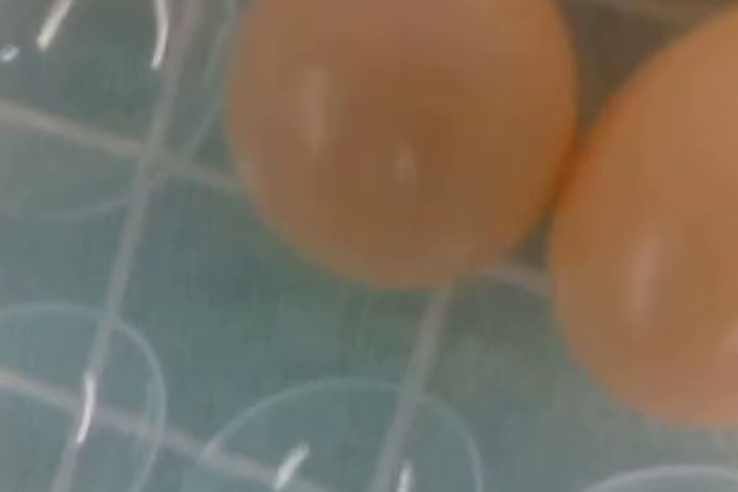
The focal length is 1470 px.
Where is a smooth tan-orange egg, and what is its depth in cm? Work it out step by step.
Position in the image: (400, 110)
Opposite edges: (239, 40), (564, 157)
Apparent size = √((564 − 239)² + (157 − 40)²) = 345 px
Physical size ≈ 4.1 cm
Distance = focal length × physical size ÷ apparent size = 1470 × 4.1 ÷ 345 = 17.5 cm
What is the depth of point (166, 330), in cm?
21.9
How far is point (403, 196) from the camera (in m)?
0.171
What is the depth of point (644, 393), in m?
0.171
